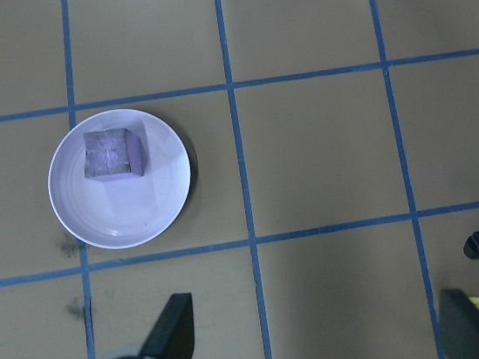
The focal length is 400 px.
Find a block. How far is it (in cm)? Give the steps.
Position in the image: (113, 150)
Opposite edges: (85, 156), (140, 152)
Span in the image = √((140 - 85)² + (156 - 152)²) = 55 px
True span ≈ 7.1 cm
Depth = focal length × true span / span in the image = 400 × 7.1 / 55 = 51.6 cm
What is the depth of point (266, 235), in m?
0.59
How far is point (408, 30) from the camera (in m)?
0.64
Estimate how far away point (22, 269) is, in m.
0.57
